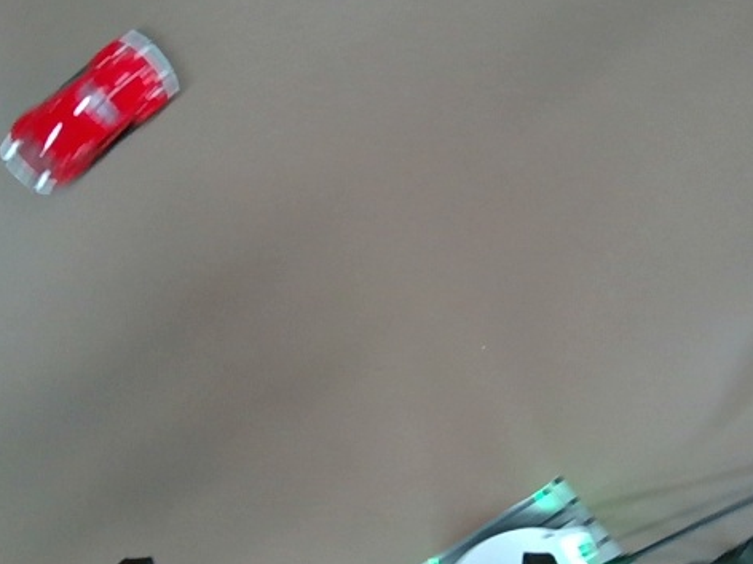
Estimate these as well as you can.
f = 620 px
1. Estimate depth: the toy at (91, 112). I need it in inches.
15.0 inches
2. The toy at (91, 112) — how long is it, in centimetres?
13.0 centimetres
